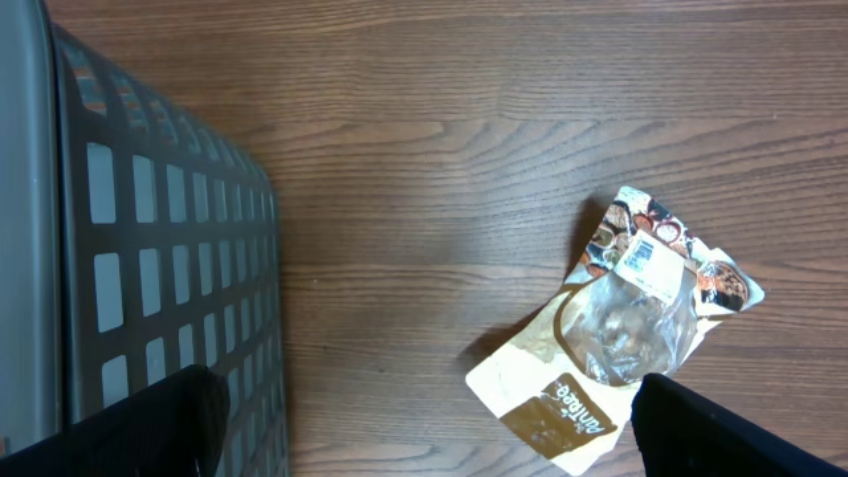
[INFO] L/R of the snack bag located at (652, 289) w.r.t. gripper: Right.
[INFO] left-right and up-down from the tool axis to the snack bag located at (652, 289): Right: 0.172 m; down: 0.104 m.
